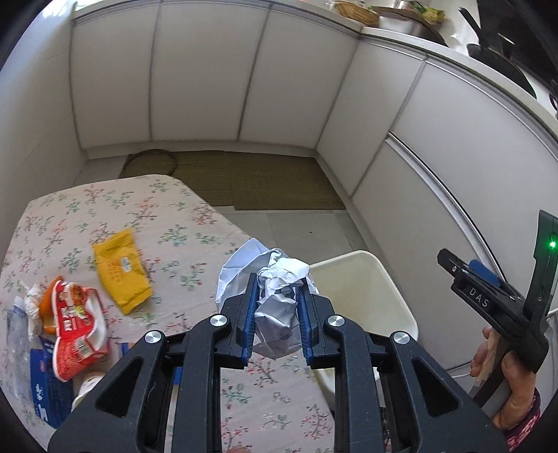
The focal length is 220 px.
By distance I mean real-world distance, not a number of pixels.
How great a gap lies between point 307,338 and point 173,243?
1.017 ft

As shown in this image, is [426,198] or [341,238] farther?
[341,238]

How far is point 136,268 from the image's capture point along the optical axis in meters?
0.262

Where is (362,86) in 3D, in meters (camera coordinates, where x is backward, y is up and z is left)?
(-0.674, 0.561, -0.334)

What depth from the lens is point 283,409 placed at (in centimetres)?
20.1

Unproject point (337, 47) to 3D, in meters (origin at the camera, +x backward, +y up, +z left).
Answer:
(-0.638, 0.755, -0.245)

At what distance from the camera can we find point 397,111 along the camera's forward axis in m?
0.550

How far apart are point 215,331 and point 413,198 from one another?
64.9 centimetres

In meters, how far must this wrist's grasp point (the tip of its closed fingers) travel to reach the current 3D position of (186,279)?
0.212

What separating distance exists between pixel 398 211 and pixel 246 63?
2.513ft

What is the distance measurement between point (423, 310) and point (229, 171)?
0.899 metres

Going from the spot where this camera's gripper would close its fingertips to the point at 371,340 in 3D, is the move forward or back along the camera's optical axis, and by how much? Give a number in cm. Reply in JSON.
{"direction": "back", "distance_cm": 6.3}

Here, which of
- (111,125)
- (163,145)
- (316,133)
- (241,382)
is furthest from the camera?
(316,133)

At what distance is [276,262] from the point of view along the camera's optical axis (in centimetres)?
12.3

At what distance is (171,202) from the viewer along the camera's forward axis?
371mm

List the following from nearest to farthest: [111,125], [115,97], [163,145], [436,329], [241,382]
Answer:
[241,382] → [436,329] → [115,97] → [111,125] → [163,145]

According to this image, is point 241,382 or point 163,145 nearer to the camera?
point 241,382

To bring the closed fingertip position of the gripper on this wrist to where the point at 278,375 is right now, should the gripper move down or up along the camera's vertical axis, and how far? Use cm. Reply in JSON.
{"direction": "down", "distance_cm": 15.6}

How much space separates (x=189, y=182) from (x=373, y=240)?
2.447 feet

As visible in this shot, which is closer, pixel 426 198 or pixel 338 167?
pixel 426 198

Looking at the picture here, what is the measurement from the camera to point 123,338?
7.99 inches

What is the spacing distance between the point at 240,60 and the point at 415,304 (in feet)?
3.408

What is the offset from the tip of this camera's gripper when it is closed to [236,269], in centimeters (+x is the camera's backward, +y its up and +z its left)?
(-0.2, 0.9, 2.6)

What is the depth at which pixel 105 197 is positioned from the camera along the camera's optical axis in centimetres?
32.1

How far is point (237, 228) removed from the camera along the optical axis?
38.1cm

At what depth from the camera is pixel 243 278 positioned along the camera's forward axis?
0.412 feet

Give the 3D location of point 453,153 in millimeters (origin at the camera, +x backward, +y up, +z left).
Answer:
(-394, 194, -453)
